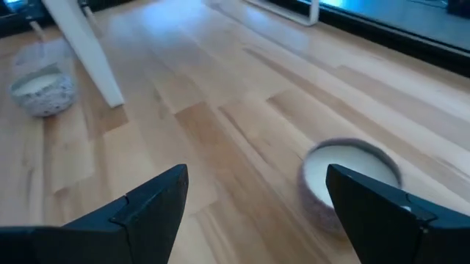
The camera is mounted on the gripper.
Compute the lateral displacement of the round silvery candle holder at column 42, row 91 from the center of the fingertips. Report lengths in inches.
9 inches to the left
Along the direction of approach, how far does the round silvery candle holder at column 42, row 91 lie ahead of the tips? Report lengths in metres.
0.16 metres
